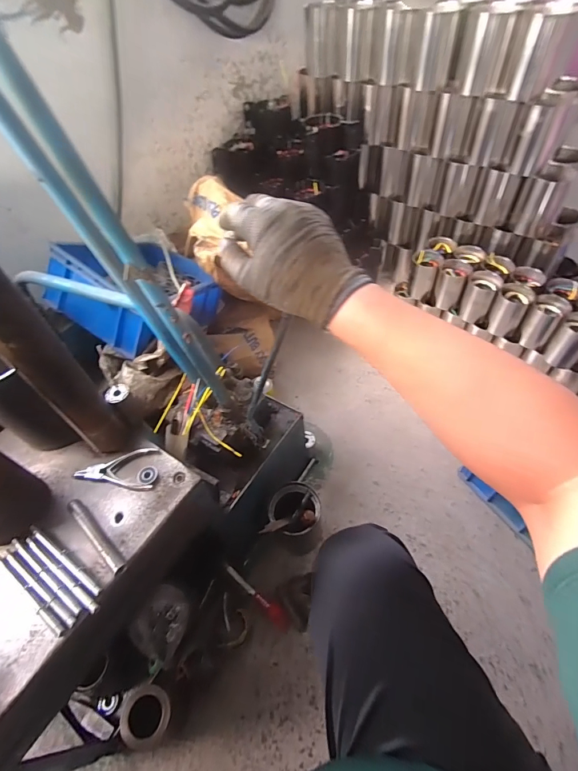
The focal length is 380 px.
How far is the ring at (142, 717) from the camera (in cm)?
67.3
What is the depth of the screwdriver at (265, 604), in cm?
85.9
